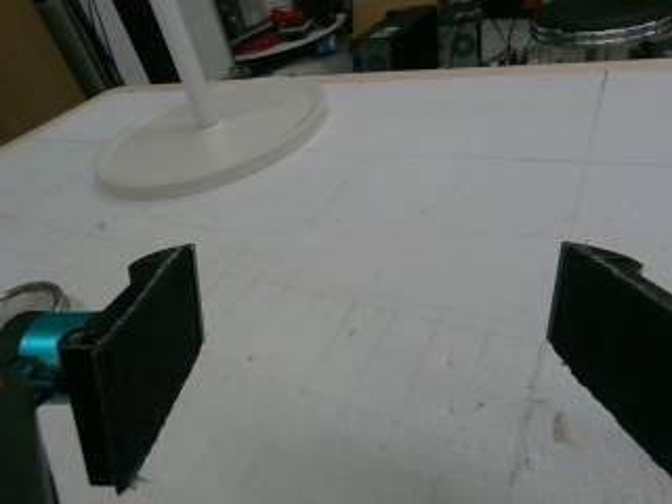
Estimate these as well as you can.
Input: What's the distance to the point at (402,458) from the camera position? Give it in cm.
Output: 15cm
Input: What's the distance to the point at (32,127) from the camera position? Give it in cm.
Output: 178cm
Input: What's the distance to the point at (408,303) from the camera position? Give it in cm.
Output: 20cm
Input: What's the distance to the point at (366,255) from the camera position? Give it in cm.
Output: 23cm
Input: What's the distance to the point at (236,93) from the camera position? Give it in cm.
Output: 45cm
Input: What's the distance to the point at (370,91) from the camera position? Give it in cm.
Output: 41cm
